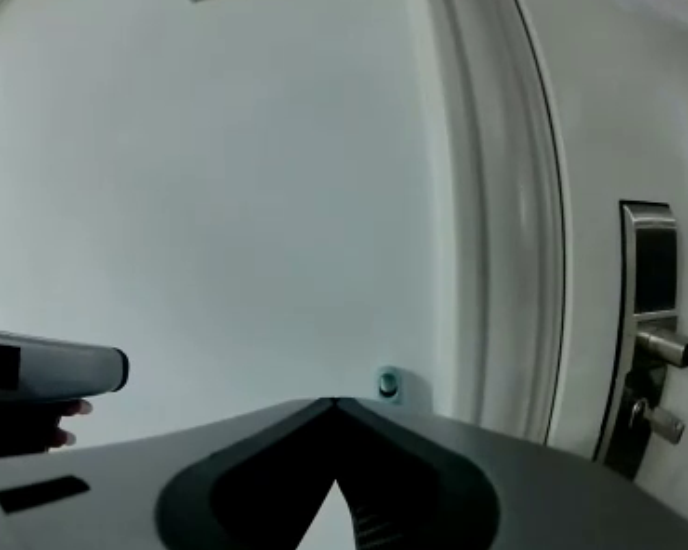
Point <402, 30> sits 8.1 inches from the camera.
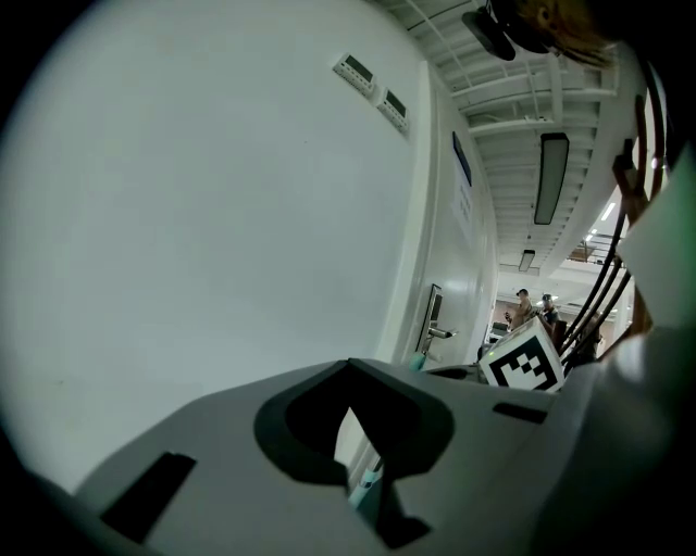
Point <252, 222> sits 5.9 inches from the camera.
